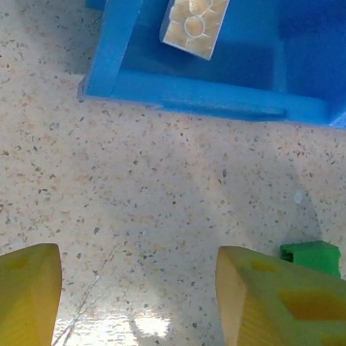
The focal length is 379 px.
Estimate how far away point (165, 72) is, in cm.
24.6
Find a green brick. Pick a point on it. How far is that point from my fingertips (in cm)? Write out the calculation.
Where the fingertips would meet: at (137, 266), depth ≈ 9.3 cm
Green brick: at (312, 256), depth ≈ 26.2 cm
Forward = object depth − fingertip depth = 26.2 − 9.3 = 16.9 cm
Right of the fingertips ≈ 12.4 cm
Down from the fingertips ≈ 5.6 cm
Distance = √(forward² + right² + down²) = √(16.9² + 12.4² + 5.6²) = 21.7 cm
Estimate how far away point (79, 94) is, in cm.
23.4
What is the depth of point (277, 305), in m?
0.063
